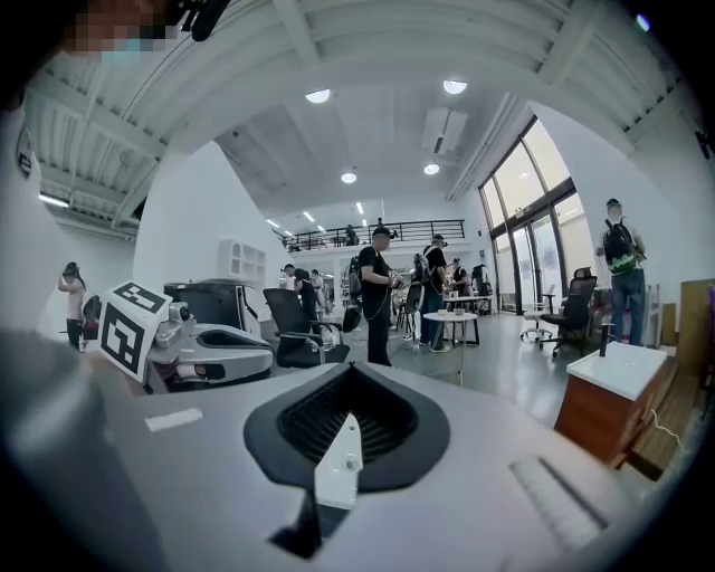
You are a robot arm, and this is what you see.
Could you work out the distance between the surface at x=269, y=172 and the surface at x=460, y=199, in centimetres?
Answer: 757.1 cm
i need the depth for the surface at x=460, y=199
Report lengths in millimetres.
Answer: 5635 mm
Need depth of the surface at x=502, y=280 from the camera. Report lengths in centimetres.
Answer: 412.0 cm
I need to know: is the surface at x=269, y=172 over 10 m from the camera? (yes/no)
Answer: no
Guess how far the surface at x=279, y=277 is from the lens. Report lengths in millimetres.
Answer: 4233 mm
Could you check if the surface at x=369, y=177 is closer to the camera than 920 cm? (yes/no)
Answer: yes
